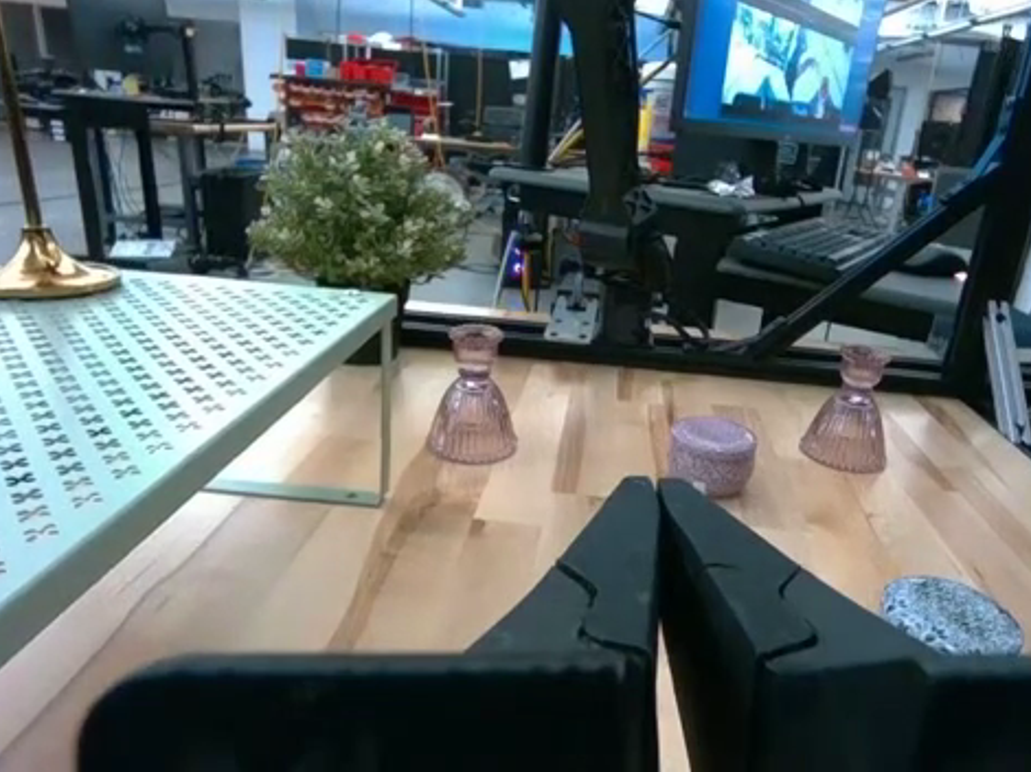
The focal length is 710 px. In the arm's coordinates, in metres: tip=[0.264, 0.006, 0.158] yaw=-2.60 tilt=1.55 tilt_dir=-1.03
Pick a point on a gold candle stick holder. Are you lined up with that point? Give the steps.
Gold candle stick holder: pixel (42, 275)
Going straight down, the gripper lands: below the image
Offset right in the image ≈ -0.286 m
Offset up in the image ≈ 0.256 m
Image right, in the arm's axes = (cos(yaw), sin(yaw)) = (cos(-2.60), sin(-2.60)) = (-0.857, -0.516)
Image up, in the arm's axes = (-sin(yaw), cos(yaw)) = (0.516, -0.857)
Move = offset right × image right + offset up × image up = -0.286 × (-0.857, -0.516) + 0.256 × (0.516, -0.857) = (0.377, -0.072) m
Target = tip + move = (0.264, 0.006) + (0.377, -0.072) = (0.641, -0.066) m
Distance to move = √(0.377² + (-0.072)²) = 0.384 m
Lined up (within 0.02 m)? 0.384 ≥ 0.02, so no
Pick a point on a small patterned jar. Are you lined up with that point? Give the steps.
Small patterned jar: pixel (714, 444)
Going straight down, the gripper lands: below the image
Offset right in the image ≈ 0.079 m
Offset up in the image ≈ 0.315 m
Image right, in the arm's axes = (cos(yaw), sin(yaw)) = (cos(-2.60), sin(-2.60)) = (-0.857, -0.516)
Image up, in the arm's axes = (-sin(yaw), cos(yaw)) = (0.516, -0.857)
Move = offset right × image right + offset up × image up = 0.079 × (-0.857, -0.516) + 0.315 × (0.516, -0.857) = (0.095, -0.311) m
Target = tip + move = (0.264, 0.006) + (0.095, -0.311) = (0.359, -0.305) m
Distance to move = √(0.095² + (-0.311)²) = 0.325 m
Lined up (within 0.02 m)? 0.325 ≥ 0.02, so no
